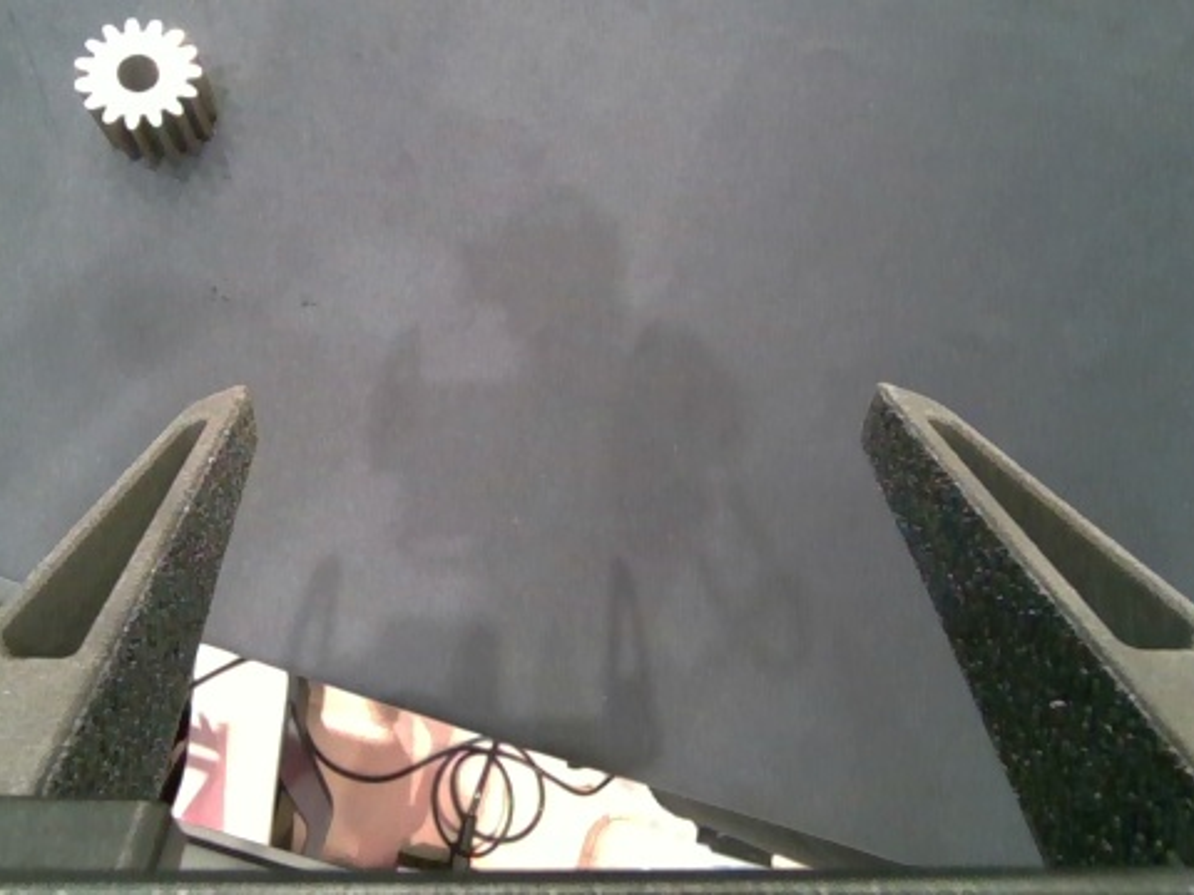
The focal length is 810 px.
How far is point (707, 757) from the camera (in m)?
0.28
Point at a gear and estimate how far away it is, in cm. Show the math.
Pixel: (140, 85)
Endpoints: (91, 110), (201, 71)
Size in the image = sqrt((201 - 91)^2 + (110 - 71)^2) = 117 px
Physical size ≈ 3.9 cm
Distance = focal length * physical size / size in the image = 810 * 3.9 / 117 = 27.0 cm
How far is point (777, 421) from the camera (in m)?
0.30
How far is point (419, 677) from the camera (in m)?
0.28
